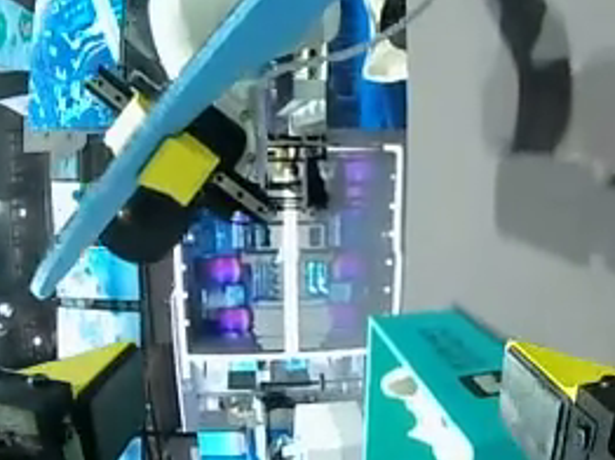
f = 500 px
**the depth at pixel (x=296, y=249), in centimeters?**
The depth is 527.9 cm.

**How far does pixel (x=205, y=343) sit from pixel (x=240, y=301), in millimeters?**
The distance is about 720 mm.

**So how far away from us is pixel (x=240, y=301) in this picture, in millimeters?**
That's 5997 mm.

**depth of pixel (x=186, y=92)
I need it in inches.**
Maybe 7.2 in.

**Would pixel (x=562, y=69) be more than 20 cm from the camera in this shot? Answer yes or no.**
Yes.

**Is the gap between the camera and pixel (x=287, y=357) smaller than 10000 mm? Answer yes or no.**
Yes.

